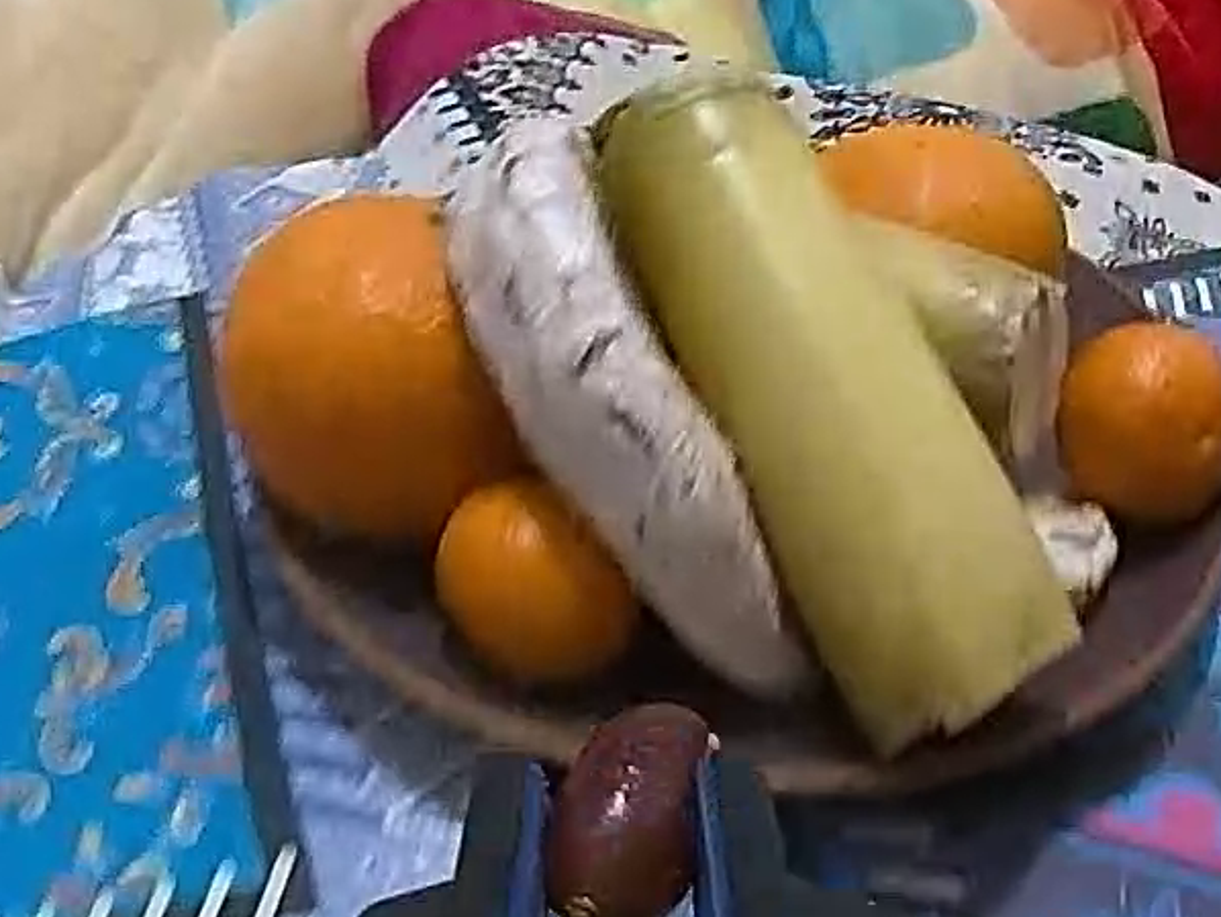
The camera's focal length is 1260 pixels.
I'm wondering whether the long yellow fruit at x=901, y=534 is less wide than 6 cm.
Yep.

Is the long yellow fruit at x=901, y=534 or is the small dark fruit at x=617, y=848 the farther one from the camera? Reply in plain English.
Between the small dark fruit at x=617, y=848 and the long yellow fruit at x=901, y=534, the one that lies farther from the camera is the long yellow fruit.

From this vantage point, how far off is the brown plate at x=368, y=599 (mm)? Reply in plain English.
The camera is separated from the brown plate at x=368, y=599 by 204 mm.

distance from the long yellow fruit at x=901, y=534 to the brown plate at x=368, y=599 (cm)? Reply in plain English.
A straight line from the long yellow fruit at x=901, y=534 to the brown plate at x=368, y=599 would be 8.9 cm long.

